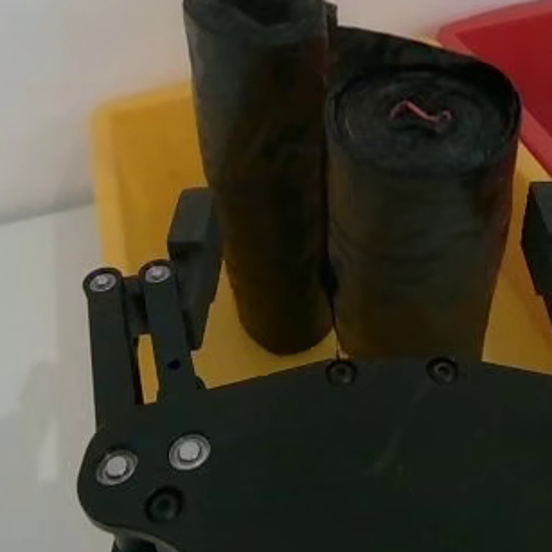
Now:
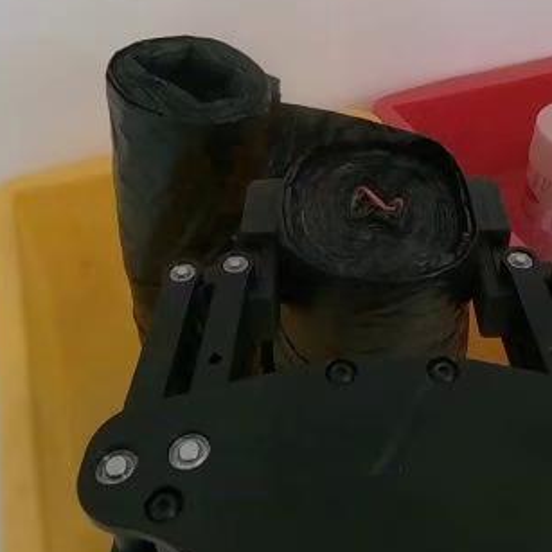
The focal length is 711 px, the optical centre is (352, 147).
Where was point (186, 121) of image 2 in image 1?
[251, 42]
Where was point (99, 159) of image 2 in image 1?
[184, 81]
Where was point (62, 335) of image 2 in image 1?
[154, 238]
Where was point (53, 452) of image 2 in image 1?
hidden
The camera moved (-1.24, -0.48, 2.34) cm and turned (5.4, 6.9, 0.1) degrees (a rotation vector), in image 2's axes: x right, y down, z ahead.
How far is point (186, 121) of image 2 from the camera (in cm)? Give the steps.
Match in image 1: (251, 42)
Lens distortion: small
With the camera's turn undone = (251, 42) rotated by (-5.4, -6.9, -0.1) degrees = (163, 108)
Parallax in x = 163 − 186 = -23 px
Pixels from centre = 163 − 352 = -189 px
Depth = (focal length × move right − pixels from centre × move ahead) ÷ parallax = (711 × (-1.24) − (-189) × 2.34) ÷ (-23) = (-881.64 − (-442.26)) ÷ (-23) = -439.38 ÷ (-23) = 19.1 cm
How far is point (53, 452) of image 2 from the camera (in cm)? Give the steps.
Match in image 1: hidden, so can't triangulate
Depth by eye ≈ 24.1 cm
